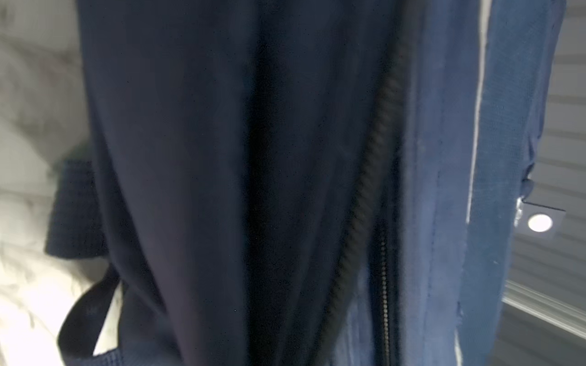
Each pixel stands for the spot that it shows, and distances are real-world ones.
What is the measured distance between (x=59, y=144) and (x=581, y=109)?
59.0cm

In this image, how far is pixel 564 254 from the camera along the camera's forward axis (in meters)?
0.647

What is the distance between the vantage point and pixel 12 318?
100 millimetres

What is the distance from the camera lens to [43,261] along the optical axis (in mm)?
104

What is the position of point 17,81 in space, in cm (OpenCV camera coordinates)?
(-8.7, -3.0, 8.8)

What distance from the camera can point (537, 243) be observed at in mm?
668

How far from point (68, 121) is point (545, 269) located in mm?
880

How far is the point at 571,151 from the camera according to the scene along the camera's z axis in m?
0.505

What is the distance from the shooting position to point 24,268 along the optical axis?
100mm

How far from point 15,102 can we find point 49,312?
76 millimetres

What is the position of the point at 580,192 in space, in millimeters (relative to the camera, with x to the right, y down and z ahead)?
(445, 16, 539)

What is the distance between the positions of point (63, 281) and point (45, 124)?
0.190ft

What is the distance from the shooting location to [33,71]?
0.090m

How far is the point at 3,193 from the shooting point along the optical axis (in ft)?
0.298

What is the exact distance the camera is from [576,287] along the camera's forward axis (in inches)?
26.96

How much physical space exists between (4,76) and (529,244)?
2.755 ft

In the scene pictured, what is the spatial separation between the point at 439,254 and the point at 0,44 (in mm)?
144

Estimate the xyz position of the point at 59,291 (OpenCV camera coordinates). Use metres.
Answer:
(-0.094, 0.041, 0.110)
